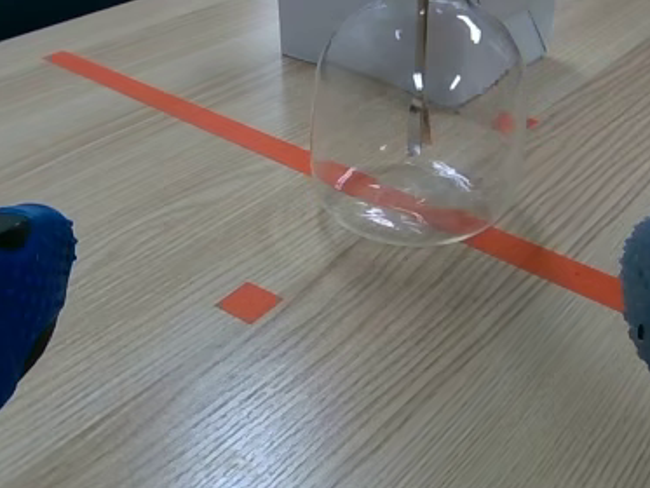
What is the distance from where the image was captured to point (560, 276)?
0.295 meters

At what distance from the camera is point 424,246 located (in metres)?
0.296

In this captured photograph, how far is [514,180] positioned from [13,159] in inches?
10.77

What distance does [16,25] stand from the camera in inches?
25.66

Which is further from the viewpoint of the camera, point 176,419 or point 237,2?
point 237,2

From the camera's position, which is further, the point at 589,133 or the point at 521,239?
the point at 589,133

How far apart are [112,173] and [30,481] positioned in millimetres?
196

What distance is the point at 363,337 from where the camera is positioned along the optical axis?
0.264 meters

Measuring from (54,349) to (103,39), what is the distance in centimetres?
36.6

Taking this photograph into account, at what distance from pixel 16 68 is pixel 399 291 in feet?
1.207

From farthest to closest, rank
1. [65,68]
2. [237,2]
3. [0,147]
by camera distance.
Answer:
[237,2] → [65,68] → [0,147]

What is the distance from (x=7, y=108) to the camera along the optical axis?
1.438 feet

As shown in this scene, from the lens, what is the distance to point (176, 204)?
34.2cm

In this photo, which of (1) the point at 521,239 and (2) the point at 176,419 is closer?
(2) the point at 176,419

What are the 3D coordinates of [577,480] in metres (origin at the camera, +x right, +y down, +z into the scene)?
(0.077, 0.072, 0.213)

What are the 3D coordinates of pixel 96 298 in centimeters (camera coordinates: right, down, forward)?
(-9.6, 2.3, 28.2)

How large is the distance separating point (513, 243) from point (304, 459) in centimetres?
14.9

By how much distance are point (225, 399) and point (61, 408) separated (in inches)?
2.26

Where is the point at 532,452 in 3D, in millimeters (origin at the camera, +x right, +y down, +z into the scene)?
(65, 66, 221)

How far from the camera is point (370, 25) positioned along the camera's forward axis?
27.5cm

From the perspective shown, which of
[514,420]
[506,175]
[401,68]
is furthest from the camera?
[506,175]

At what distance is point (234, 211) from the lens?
335 mm

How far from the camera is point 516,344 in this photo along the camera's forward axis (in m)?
0.261
